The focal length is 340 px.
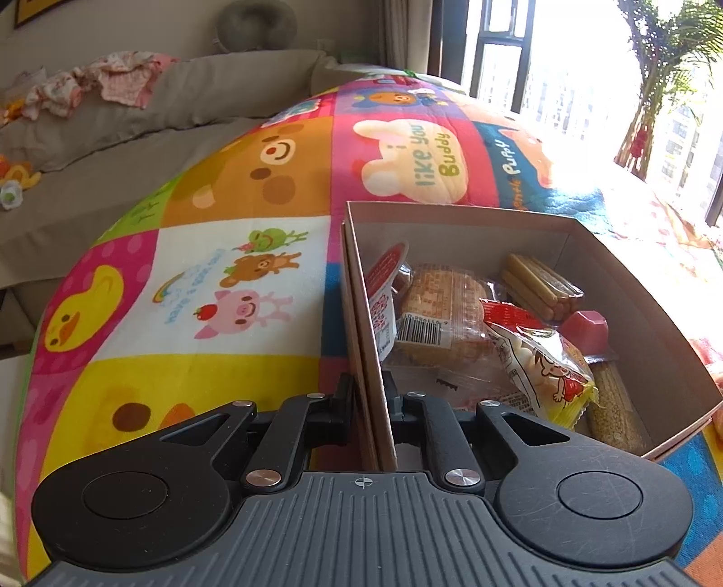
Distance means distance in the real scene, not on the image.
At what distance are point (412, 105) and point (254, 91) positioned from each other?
2.873ft

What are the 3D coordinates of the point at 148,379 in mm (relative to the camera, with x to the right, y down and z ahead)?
(-138, 53, 183)

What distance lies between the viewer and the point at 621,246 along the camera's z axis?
1.201 ft

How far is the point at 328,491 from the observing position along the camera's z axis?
0.181 ft

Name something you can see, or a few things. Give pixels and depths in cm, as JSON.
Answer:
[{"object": "red-lidded cup", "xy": [384, 280], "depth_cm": 18.6}, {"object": "play mat", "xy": [203, 280], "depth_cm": 27.4}, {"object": "wrapped cake", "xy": [443, 311], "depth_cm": 18.1}, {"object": "cardboard box", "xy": [457, 225], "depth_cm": 22.5}, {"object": "pink jelly cup", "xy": [585, 329], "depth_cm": 17.3}]

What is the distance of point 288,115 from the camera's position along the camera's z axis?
18.81 inches

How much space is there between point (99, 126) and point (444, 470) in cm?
145.1

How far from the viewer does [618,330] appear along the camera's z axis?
182mm

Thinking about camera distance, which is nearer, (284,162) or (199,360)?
(199,360)

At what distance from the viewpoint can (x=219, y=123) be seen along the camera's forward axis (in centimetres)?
103.3

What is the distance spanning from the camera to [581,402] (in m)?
0.12

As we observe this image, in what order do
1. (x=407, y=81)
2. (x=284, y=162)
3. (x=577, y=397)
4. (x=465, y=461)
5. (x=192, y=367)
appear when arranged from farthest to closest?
(x=407, y=81)
(x=284, y=162)
(x=192, y=367)
(x=577, y=397)
(x=465, y=461)

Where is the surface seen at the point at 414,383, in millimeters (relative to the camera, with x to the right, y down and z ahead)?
(27, 45, 171)

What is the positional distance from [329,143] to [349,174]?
0.05 m

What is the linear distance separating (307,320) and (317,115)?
354 mm

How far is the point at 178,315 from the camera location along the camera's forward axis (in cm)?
23.5

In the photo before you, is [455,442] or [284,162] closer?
[455,442]

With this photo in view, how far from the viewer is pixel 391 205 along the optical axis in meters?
0.21
